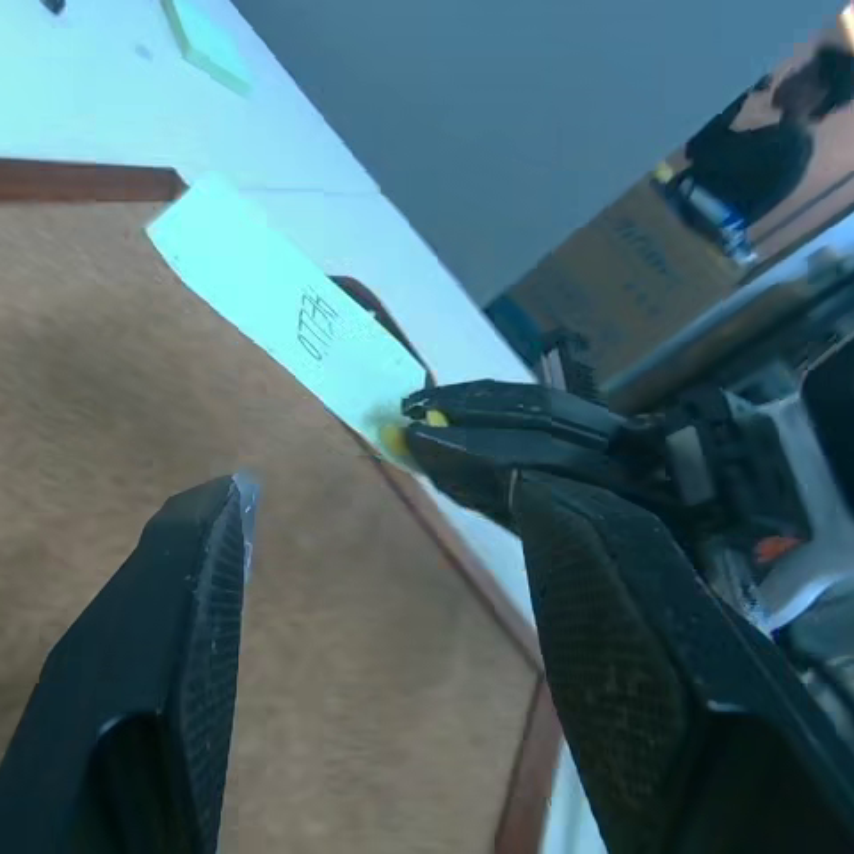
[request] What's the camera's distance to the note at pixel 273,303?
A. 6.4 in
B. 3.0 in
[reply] A
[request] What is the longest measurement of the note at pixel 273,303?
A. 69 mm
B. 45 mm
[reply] A
